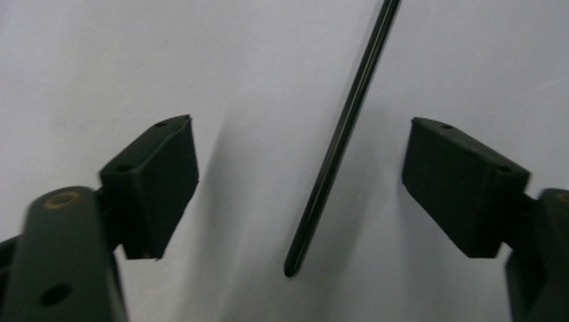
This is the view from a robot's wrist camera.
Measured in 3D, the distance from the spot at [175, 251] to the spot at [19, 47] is 10.8cm.
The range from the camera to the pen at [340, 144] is 11.1cm.
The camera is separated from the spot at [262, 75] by 11.5cm.
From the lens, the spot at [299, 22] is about 11.5cm away.
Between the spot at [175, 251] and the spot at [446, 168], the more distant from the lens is the spot at [175, 251].
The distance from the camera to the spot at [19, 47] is 12.1cm.
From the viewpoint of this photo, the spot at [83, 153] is 11.8cm away.
